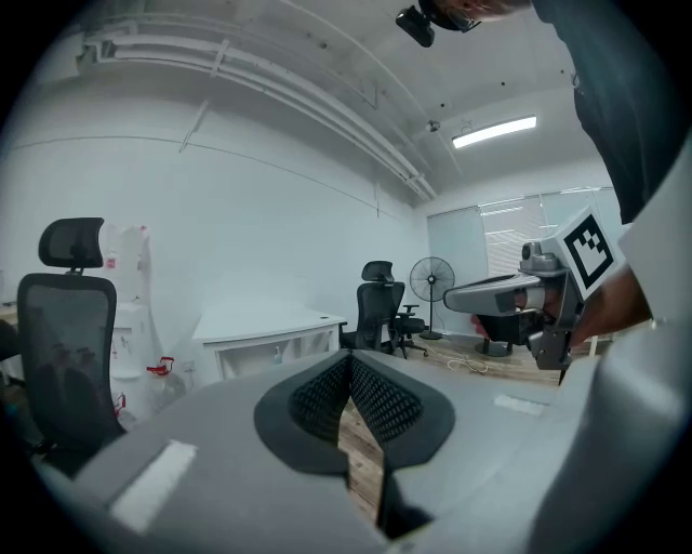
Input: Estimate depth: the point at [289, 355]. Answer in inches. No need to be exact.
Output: 54 in
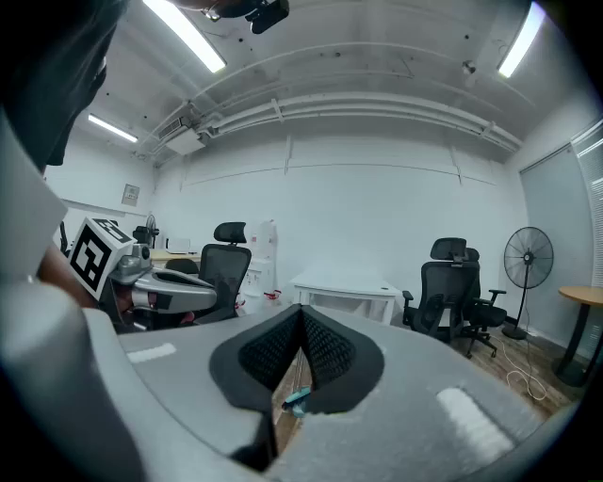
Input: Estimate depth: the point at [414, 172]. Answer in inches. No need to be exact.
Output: 54 in
